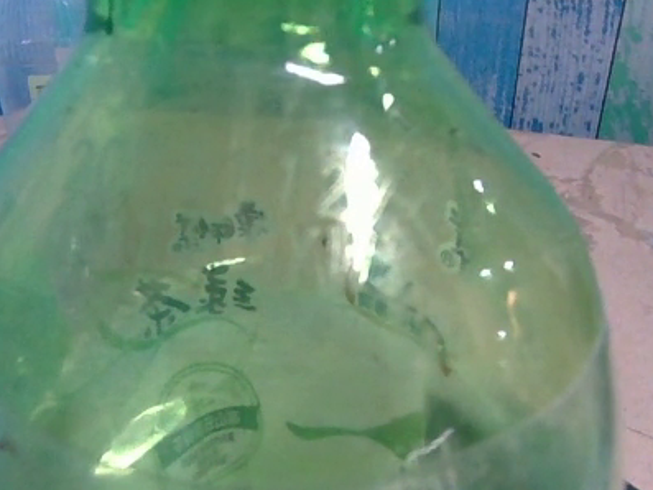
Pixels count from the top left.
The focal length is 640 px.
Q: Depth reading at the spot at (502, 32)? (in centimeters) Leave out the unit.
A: 62.5
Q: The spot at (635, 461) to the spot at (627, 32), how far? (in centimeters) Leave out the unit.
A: 45.1
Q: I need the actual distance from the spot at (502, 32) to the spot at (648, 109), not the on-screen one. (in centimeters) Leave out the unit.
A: 15.2
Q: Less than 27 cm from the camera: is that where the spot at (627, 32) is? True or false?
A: false
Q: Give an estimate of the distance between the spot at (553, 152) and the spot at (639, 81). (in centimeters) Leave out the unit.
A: 13.2
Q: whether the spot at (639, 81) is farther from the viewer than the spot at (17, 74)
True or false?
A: true
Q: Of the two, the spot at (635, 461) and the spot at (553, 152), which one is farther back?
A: spot at (553, 152)
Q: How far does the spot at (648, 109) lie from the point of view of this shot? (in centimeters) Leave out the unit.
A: 61.7
